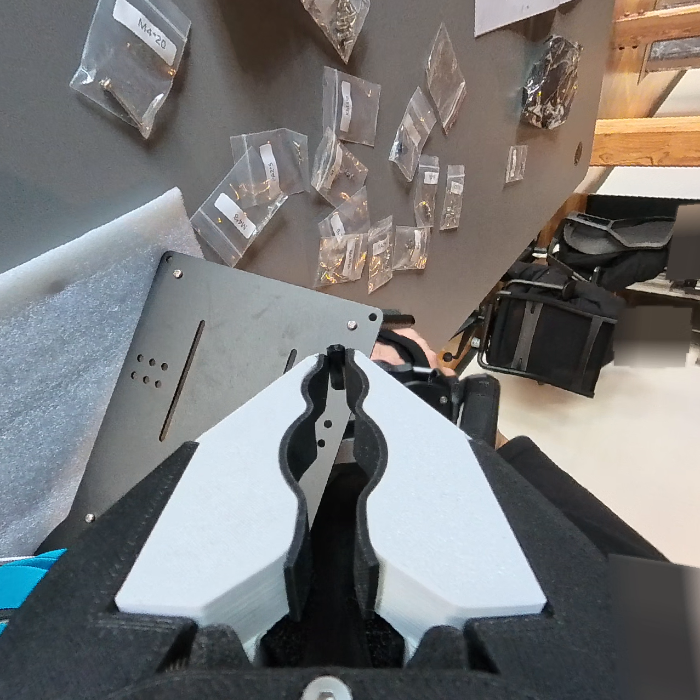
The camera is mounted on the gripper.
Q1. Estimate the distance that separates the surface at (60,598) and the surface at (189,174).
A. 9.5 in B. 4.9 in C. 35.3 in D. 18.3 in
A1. A.

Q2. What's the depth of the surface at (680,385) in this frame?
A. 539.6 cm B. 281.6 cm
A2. B.

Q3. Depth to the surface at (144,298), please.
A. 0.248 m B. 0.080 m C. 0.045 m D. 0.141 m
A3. A.

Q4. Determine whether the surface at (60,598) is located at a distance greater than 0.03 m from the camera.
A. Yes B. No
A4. A.

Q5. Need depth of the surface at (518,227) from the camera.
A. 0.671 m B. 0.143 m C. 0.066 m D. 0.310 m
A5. A.

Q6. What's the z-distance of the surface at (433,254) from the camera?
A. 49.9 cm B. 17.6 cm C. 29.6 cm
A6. A.

